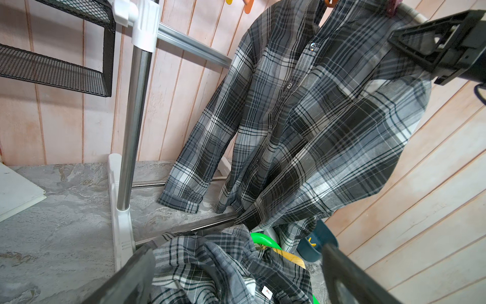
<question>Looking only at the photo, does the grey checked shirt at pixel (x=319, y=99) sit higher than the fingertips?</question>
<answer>Yes.</answer>
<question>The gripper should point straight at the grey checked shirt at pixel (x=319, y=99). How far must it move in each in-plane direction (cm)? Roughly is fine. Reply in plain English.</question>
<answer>16 cm to the right and 3 cm up in the gripper's own frame.</answer>
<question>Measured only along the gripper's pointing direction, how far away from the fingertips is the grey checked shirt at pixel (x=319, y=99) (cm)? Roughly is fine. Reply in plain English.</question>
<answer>About 29 cm, forward only.</answer>
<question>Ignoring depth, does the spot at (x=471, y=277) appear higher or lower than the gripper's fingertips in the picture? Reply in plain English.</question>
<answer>In the picture, the spot at (x=471, y=277) appears lower than the gripper's fingertips.</answer>
